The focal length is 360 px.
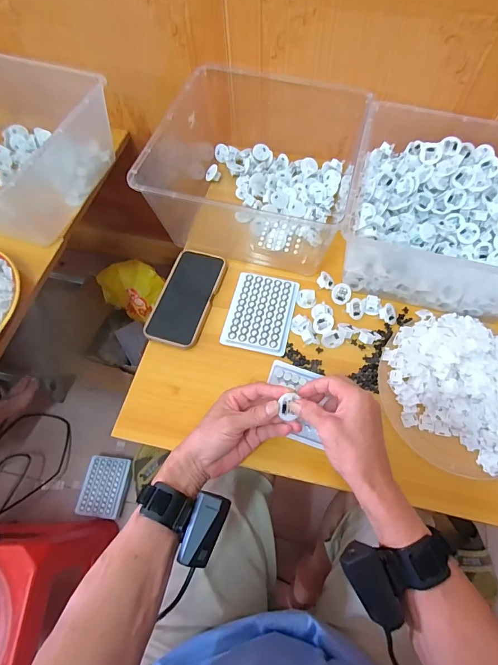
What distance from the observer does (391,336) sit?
524 mm

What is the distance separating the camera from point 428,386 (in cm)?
47.8

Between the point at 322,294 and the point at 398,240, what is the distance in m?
0.152

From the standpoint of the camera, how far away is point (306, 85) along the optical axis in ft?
1.884

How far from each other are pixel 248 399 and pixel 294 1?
526 mm

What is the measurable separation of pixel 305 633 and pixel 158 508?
0.228 meters

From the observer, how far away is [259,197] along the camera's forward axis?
62.2cm

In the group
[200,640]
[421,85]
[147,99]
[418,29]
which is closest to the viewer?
[200,640]

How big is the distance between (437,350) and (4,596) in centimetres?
71.0

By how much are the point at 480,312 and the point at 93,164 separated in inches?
26.92

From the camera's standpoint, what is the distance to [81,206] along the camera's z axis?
0.645 m

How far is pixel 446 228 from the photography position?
556 millimetres

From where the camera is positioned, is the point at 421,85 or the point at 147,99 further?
the point at 147,99

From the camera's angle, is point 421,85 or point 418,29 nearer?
point 418,29

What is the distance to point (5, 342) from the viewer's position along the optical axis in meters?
0.545

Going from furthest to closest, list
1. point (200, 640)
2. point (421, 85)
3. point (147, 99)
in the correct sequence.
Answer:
point (147, 99), point (421, 85), point (200, 640)

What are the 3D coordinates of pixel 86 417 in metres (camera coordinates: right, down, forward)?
(-0.403, 0.212, 0.943)

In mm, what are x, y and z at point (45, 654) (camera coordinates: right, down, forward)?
(-165, 262, 314)

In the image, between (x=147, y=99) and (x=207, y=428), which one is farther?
(x=147, y=99)

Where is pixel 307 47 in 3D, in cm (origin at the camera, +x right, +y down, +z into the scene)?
(8.8, -41.9, 52.1)

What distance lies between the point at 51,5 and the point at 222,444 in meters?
0.684

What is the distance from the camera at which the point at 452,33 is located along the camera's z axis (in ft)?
1.510

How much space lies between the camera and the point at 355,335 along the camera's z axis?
1.722 feet
